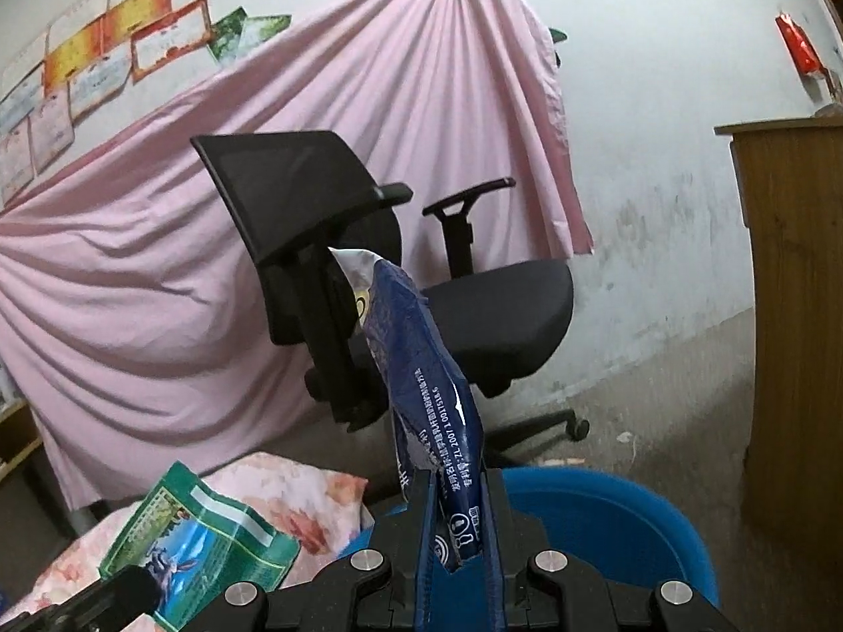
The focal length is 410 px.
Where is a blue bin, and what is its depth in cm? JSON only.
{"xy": [600, 518], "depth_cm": 29.9}
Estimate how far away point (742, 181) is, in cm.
41.4
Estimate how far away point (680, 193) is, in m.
1.195
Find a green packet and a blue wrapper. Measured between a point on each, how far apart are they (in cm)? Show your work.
Green packet: pixel (201, 542), depth: about 13.4 cm
Blue wrapper: pixel (438, 431), depth: about 12.3 cm
Difference across the image: about 11.0 cm
Depth difference = 13.4 - 12.3 = 1.1 cm
Straight-line distance = sqrt(difference across the image^2 + depth difference^2) = sqrt(11.0^2 + 1.1^2) = 11.1 cm
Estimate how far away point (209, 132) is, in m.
0.787
